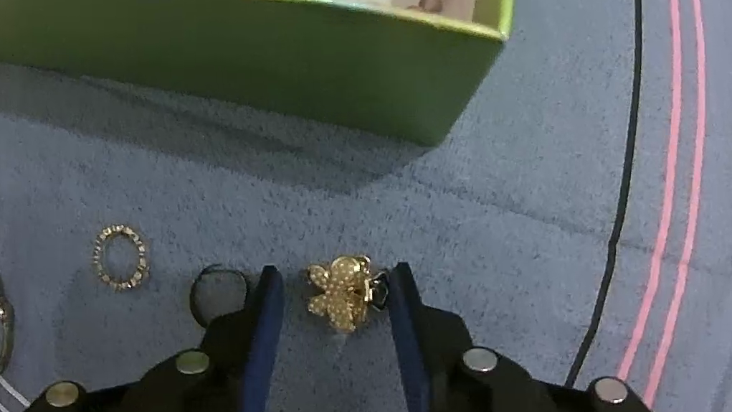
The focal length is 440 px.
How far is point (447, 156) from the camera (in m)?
0.137
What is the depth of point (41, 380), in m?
0.131
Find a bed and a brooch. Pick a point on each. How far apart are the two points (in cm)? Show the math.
Bed: at (703, 245), depth ≈ 12.2 cm
Brooch: at (343, 293), depth ≈ 12.5 cm
Offset across the image ≈ 13.7 cm
Depth offset = 12.5 − 12.2 = 0.3 cm
Total distance = √(offset across the image² + depth offset²) = √(13.7² + 0.3²) = 13.7 cm
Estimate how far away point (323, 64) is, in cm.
9.4
